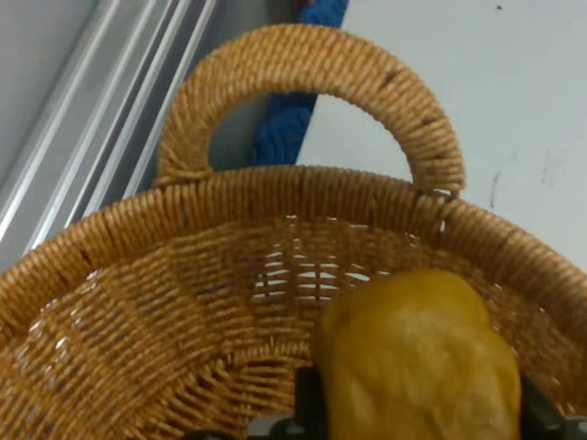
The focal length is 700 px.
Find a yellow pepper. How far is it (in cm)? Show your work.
Location: (424, 393)
Opposite edges: (325, 393), (520, 387)
Span in the image = sqrt((520 - 325)**2 + (393 - 387)**2) = 195 px
Actual span ~ 4.2 cm
Depth = focal length * actual span / span in the image = 700 * 4.2 / 195 = 15.1 cm
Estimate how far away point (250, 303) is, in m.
0.295
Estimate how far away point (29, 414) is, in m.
0.276
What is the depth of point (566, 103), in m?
0.359
